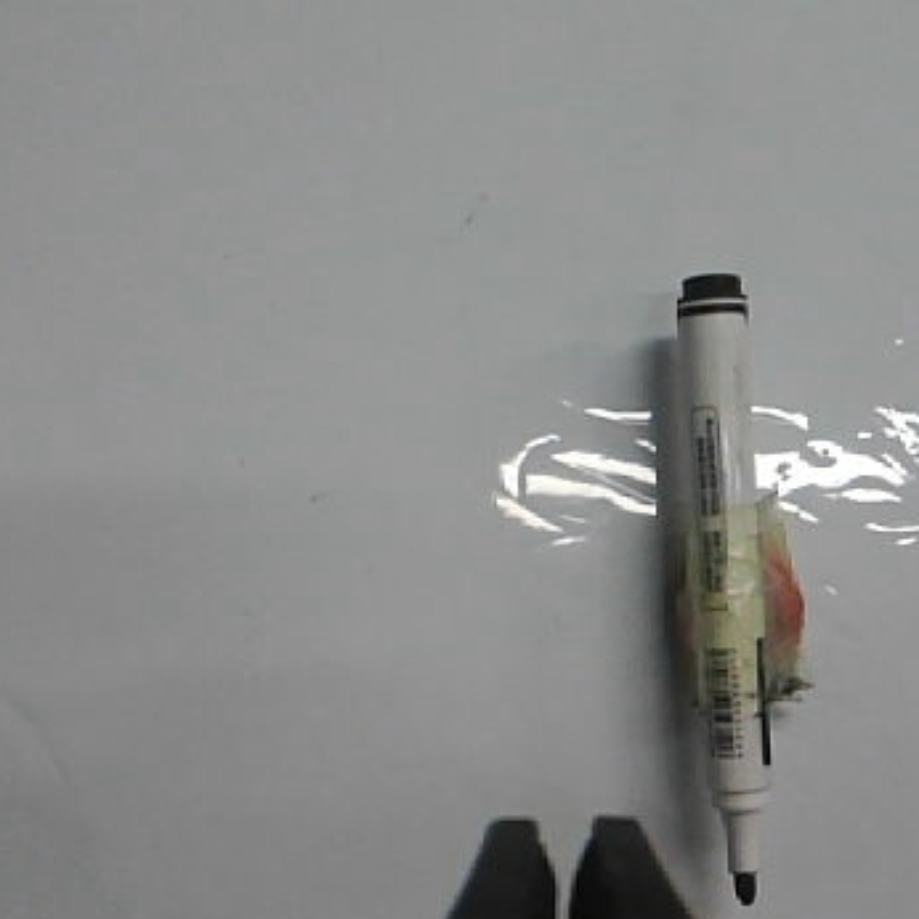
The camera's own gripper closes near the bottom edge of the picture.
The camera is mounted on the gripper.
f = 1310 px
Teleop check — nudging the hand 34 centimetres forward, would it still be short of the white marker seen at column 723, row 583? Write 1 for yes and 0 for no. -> 0
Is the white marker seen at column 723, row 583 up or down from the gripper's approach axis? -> down
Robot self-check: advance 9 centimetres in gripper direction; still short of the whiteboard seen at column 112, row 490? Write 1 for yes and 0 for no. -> 1
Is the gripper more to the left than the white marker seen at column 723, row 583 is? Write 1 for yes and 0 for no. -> 1
